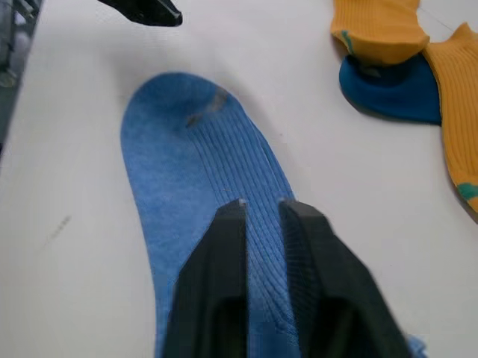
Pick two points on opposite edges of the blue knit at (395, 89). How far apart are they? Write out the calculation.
Real size ≈ 6.8 cm
Edges: (343, 91), (437, 89)
Apparent size = √((437 − 343)² + (91 − 89)²) = 94 px
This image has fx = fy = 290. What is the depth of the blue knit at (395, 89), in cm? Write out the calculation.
Depth = focal length × real size / apparent size = 290 × 6.8 / 94 = 21.0 cm
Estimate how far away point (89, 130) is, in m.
0.205
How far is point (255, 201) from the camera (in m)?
0.160
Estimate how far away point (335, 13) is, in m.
0.292
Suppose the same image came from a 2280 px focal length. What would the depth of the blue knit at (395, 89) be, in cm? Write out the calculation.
Depth = focal length × real size / apparent size = 2280 × 6.8 / 94 = 164.9 cm
